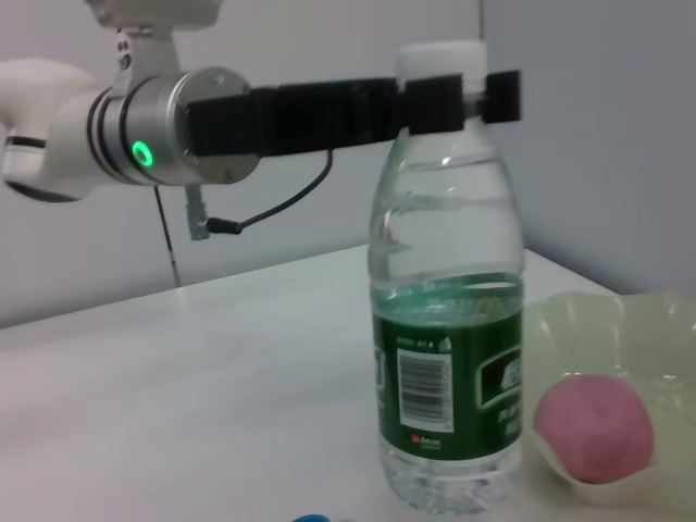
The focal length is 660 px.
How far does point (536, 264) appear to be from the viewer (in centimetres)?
70.9

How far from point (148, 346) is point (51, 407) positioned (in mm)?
106

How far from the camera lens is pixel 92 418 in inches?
20.39

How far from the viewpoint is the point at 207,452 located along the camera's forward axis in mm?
461

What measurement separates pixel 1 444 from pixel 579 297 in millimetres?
449

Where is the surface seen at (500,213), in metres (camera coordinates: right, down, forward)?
(0.060, -0.020, 0.275)

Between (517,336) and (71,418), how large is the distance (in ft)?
1.257

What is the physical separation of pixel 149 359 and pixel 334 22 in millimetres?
405

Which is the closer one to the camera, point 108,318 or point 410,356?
point 410,356

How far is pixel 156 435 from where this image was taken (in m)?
0.487

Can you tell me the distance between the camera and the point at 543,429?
1.253ft

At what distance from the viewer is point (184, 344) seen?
61.9 cm

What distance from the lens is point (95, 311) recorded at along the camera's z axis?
2.342ft

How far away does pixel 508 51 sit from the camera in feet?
2.428

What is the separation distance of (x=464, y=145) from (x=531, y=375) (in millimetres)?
256

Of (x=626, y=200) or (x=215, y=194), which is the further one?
(x=215, y=194)

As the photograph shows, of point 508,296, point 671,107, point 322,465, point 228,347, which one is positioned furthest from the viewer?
point 228,347

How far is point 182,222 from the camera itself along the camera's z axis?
29.26 inches

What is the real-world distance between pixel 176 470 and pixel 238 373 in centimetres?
12.2

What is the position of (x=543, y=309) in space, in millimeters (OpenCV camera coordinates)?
(141, 35, 498)

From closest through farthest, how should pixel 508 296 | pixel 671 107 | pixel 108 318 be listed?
pixel 508 296
pixel 671 107
pixel 108 318

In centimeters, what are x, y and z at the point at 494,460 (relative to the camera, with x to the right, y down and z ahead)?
(6.4, 9.1, 30.4)
